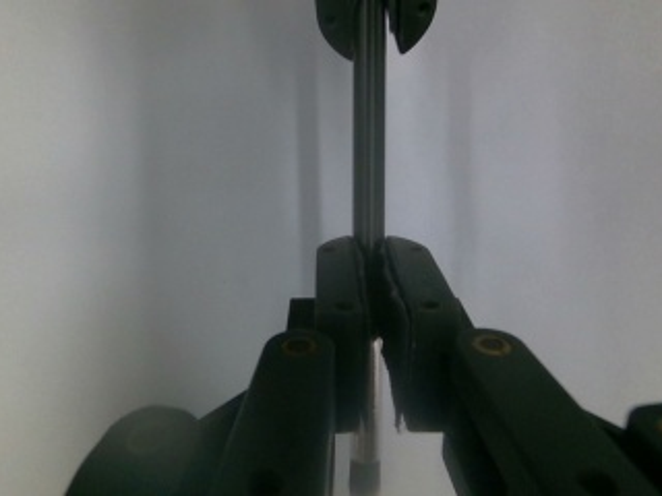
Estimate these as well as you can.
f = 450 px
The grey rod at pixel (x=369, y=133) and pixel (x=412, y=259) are 1.0 inches apart.
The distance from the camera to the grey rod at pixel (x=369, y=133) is 3.5 inches.
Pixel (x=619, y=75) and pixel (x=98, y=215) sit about 7.8 inches from each other.
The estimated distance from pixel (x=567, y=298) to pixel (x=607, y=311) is 0.6 inches.
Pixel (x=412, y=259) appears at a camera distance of 3.4 inches.
